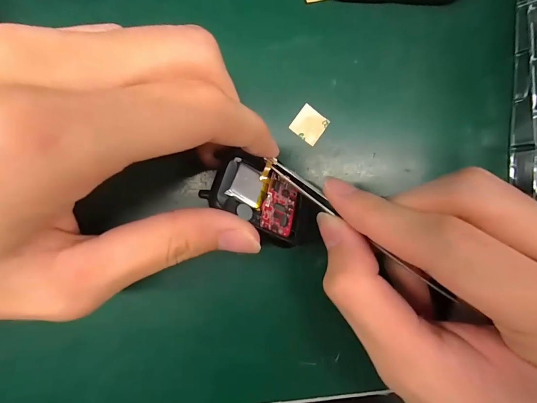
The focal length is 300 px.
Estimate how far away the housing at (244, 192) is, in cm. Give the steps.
Edge pixels: (202, 189), (297, 245)
True size ~ 4.8 cm
Size in pixels = sqrt((297 - 202)**2 + (245 - 189)**2) = 110 px
Distance from the camera = focal length * true size / size in pixels = 300 * 4.8 / 110 = 13.1 cm
